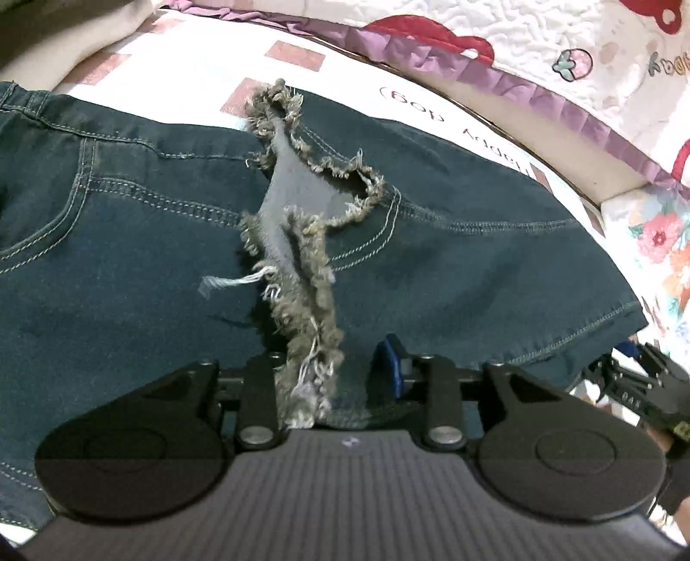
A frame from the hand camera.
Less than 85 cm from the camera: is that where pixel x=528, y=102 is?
yes

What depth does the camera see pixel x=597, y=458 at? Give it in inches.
1.7 in

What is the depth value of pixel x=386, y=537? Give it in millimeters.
36 mm

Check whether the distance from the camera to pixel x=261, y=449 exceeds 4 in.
no

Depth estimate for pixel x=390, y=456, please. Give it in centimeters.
5.5 cm

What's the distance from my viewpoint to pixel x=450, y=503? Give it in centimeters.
4.1 cm

